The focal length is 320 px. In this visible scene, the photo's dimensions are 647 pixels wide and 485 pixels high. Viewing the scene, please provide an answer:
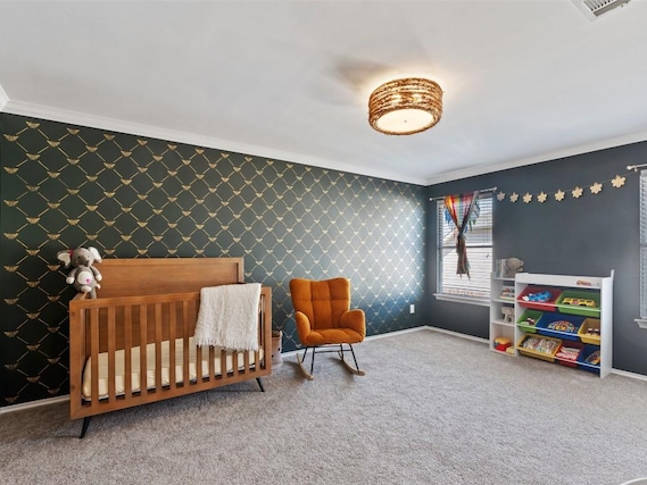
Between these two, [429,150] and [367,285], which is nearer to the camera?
[429,150]

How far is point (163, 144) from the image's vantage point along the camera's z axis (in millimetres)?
2968

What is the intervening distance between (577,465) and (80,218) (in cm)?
375

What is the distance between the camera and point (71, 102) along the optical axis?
240 cm

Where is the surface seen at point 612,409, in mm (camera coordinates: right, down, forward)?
(2148, 1245, 2429)

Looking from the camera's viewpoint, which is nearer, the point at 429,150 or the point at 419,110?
the point at 419,110

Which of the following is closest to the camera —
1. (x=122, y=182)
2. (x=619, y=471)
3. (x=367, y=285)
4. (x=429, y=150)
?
(x=619, y=471)

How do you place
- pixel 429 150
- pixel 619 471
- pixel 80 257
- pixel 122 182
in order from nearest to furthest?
pixel 619 471, pixel 80 257, pixel 122 182, pixel 429 150

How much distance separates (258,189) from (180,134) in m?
0.90

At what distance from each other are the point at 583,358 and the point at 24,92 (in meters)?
5.30

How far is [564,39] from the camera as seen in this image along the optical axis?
67.1 inches

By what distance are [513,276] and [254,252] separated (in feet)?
9.91

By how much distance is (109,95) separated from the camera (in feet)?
7.55

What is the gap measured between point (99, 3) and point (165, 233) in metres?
1.88

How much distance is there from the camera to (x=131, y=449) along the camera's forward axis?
1.90 metres

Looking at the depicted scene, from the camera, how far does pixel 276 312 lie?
139 inches

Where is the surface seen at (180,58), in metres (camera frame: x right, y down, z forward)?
(-0.83, -1.06, 1.86)

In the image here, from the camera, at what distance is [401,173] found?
180 inches

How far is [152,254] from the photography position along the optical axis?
2898 millimetres

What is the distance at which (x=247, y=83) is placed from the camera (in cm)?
213

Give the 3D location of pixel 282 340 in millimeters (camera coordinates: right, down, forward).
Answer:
(-456, 1088, 3580)

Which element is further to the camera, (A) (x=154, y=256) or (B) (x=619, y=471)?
(A) (x=154, y=256)

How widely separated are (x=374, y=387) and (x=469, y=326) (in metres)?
2.22
